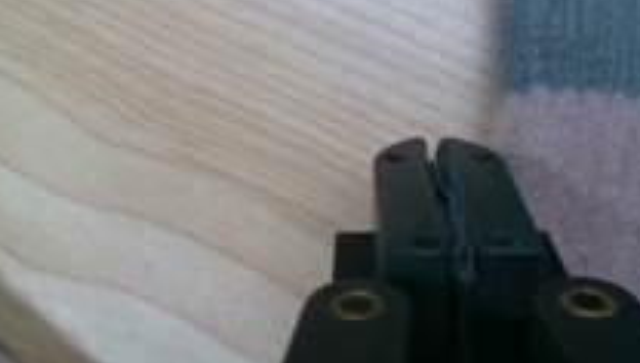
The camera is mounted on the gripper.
Operator: Is the spot at (121, 143) set back farther from the camera than the spot at (595, 75)?
[A] Yes [B] No
Robot: A
Operator: Could you work out the distance between the spot at (136, 312) and the spot at (610, 229)?
[A] 3.3 in [B] 6.4 in
Robot: A
Operator: Estimate how far from the lens the spot at (176, 293) is.
[A] 5.0 in [B] 8.1 in [C] 13.2 in [D] 21.4 in
Robot: A
Operator: How far into the scene is the spot at (610, 229), counting from the camera?
[A] 7.0 in [B] 3.7 in
Robot: B
